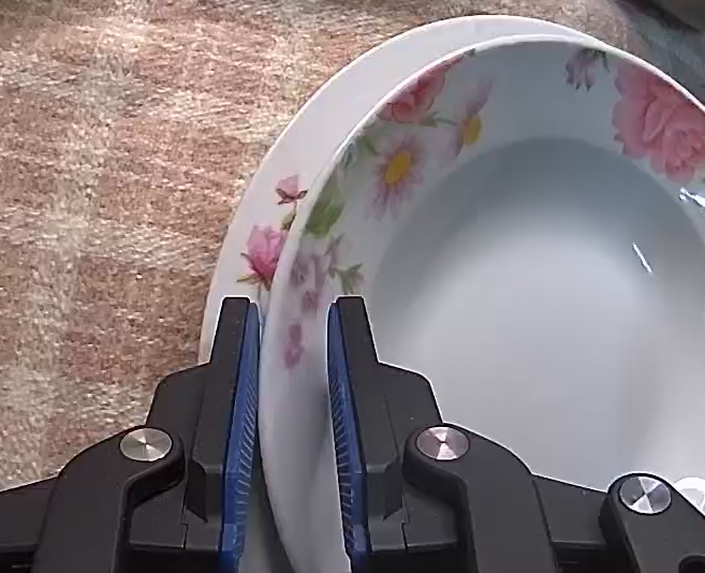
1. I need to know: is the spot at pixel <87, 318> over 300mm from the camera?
nope
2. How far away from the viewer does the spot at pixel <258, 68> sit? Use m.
Roughly 0.172m from the viewpoint.
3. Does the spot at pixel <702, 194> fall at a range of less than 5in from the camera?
nope
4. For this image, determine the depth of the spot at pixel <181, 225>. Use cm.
About 15.7cm.
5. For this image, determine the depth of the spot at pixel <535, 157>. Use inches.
Estimated at 6.7in.
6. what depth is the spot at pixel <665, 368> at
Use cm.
Roughly 19.1cm.
